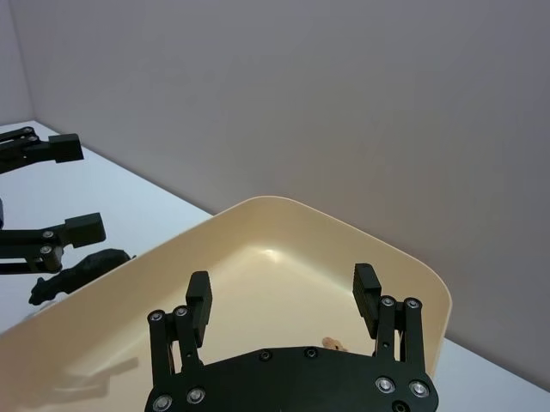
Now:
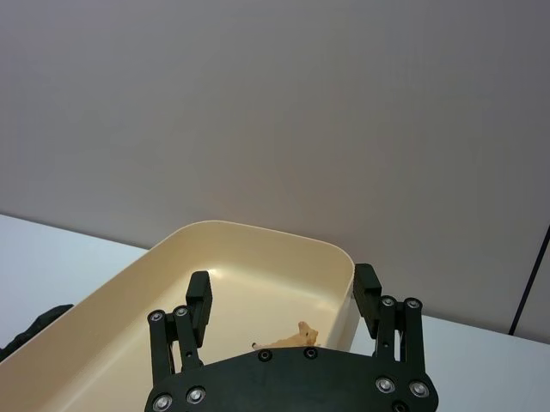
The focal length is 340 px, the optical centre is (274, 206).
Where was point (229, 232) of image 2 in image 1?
[301, 216]
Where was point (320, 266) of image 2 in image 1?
[400, 281]
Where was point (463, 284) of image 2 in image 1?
out of view
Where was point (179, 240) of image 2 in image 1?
[246, 211]
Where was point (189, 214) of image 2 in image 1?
[259, 184]
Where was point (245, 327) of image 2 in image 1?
[301, 325]
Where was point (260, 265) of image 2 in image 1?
[326, 261]
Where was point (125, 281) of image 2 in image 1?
[186, 243]
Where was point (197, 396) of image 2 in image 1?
on the gripper
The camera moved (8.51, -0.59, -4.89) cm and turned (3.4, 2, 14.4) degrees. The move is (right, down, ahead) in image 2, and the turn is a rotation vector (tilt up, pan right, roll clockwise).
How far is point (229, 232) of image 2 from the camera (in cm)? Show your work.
In image 1: (301, 216)
Lens distortion: small
Without the rotation = (301, 216) rotated by (-3.4, -2, -14.4) degrees = (293, 230)
Shift in x = 293 - 229 = 64 px
Pixels from centre = 293 - 274 = 19 px
Depth = (focal length × move right - pixels from centre × move ahead) / shift = (340 × 8.51 - 19 × (-4.89)) / 64 = (2893.4 - (-92.91)) / 64 = 2986.31 / 64 = 46.7 cm
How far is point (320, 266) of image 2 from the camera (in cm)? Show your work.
In image 1: (400, 281)
Lens distortion: small
Without the rotation = (400, 281) rotated by (-3.4, -2, -14.4) degrees = (405, 269)
Shift in x = 405 - 320 = 85 px
Pixels from centre = 405 - 274 = 131 px
Depth = (focal length × move right - pixels from centre × move ahead) / shift = (340 × 8.51 - 131 × (-4.89)) / 85 = (2893.4 - (-640.59)) / 85 = 3533.99 / 85 = 41.6 cm
